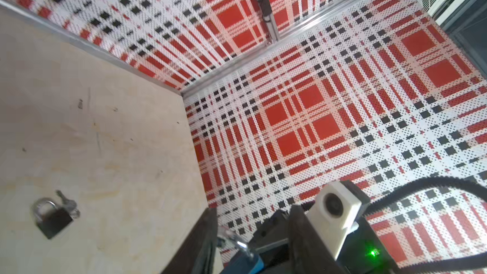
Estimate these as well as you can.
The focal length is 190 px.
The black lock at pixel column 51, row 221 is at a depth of 28.2 centimetres.
